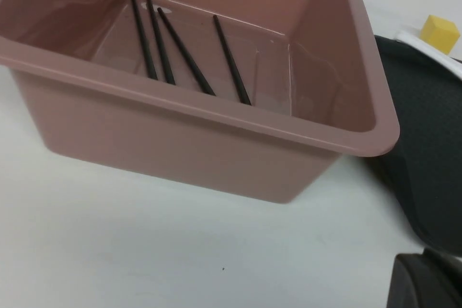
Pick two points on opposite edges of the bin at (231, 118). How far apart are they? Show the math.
Real size ≈ 20.5 cm
Edges: (24, 101), (392, 101)
Size in the image = 392 − 24 = 368 px
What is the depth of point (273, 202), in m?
0.303
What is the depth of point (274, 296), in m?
0.253
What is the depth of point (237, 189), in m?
0.290
